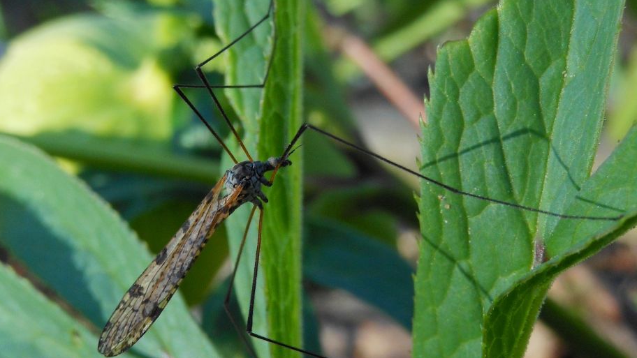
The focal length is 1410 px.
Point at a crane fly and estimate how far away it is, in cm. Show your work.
Location: (225, 204)
Edges: (98, 341), (618, 218)
Apparent size = sqrt((618 - 98)**2 + (341 - 218)**2) = 534 px
Real size ~ 4.9 cm
Depth = focal length * real size / apparent size = 1410 * 4.9 / 534 = 12.9 cm
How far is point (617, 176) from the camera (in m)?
0.091
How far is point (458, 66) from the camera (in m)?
0.100
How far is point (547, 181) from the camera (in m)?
0.099
